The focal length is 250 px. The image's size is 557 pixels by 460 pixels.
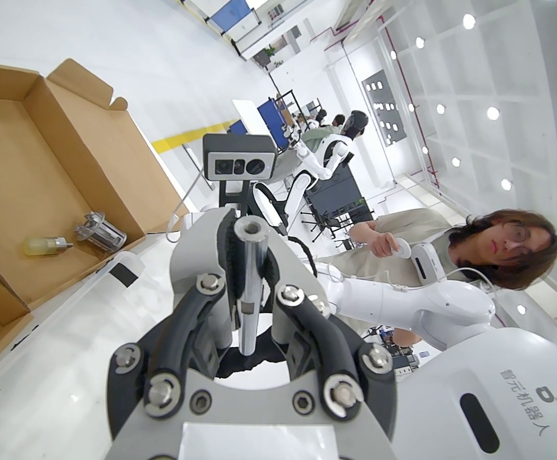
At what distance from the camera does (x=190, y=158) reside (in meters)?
2.18

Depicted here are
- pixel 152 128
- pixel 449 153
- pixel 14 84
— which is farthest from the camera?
pixel 449 153

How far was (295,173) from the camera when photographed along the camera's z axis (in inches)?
104.83

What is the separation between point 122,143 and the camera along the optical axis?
1.693 feet

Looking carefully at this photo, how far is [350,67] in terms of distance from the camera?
22.177 feet

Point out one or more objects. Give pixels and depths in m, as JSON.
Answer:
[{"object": "ribbed metal cylinder", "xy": [100, 232], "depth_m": 0.351}, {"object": "yellowish cylinder", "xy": [45, 246], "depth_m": 0.286}, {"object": "rod", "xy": [247, 284], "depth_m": 0.116}]

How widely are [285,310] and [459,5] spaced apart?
6.16 meters

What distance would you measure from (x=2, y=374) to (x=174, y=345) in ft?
1.07

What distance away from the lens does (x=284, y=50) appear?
6.67 m

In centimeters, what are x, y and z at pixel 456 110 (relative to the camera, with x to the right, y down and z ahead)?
(366.0, -245.3, 519.7)

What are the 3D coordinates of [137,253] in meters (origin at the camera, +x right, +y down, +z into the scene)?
(-0.277, 0.047, 0.453)

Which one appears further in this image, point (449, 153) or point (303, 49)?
point (303, 49)

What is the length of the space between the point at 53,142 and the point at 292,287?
0.50 m

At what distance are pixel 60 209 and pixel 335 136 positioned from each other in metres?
2.34

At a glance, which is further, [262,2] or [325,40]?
[325,40]

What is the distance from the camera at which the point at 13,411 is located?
20.3 centimetres

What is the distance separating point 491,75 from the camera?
408.1 cm

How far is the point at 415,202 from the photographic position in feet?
22.13
